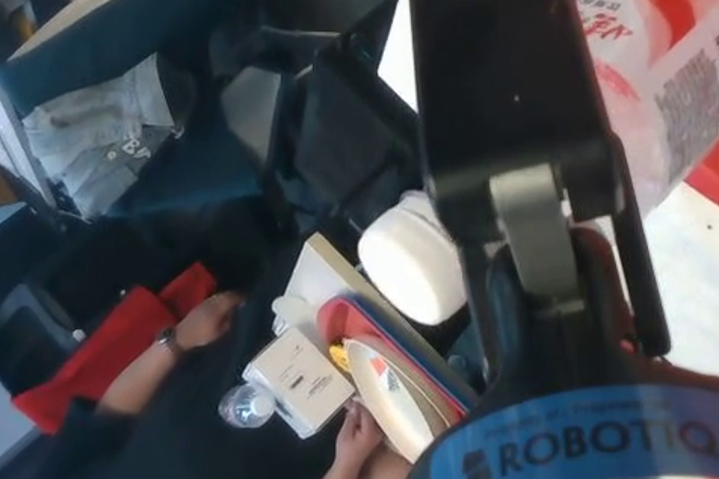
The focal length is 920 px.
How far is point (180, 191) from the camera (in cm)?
202.9
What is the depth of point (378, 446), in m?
1.78
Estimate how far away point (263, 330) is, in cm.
176.2
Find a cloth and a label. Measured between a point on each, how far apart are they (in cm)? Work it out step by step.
Cloth: pixel (142, 313), depth ≈ 229.9 cm
Label: pixel (665, 18), depth ≈ 25.4 cm
Difference in the image plane ≈ 80.9 cm
Depth difference = 229.9 - 25.4 = 204.5 cm
Straight-line distance = sqrt(difference in the image plane^2 + depth difference^2) = sqrt(80.9^2 + 204.5^2) = 219.9 cm
